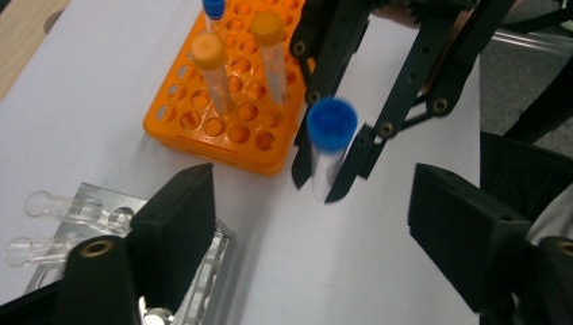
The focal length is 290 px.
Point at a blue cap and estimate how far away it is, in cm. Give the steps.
Location: (331, 118)
Opposite edges: (307, 124), (356, 124)
Apparent size = 356 - 307 = 49 px
True size ≈ 1.6 cm
Distance from the camera = focal length × true size / apparent size = 290 × 1.6 / 49 = 9.5 cm
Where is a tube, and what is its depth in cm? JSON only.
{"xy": [268, 25], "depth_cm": 18.3}
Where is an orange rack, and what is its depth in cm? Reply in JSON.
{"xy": [241, 138], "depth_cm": 25.3}
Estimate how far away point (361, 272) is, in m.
0.257
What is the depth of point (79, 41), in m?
0.336
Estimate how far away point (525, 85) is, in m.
1.155
